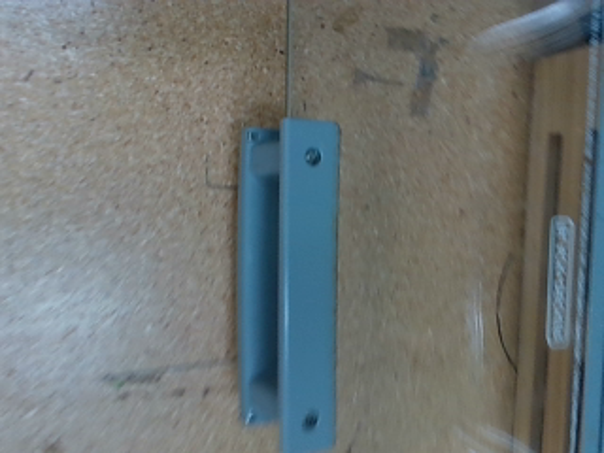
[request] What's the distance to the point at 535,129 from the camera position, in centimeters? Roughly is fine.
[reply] Depth: 33 centimeters.
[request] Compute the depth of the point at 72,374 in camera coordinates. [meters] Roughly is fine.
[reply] 0.25 meters, roughly.
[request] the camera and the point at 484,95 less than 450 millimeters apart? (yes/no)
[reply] yes
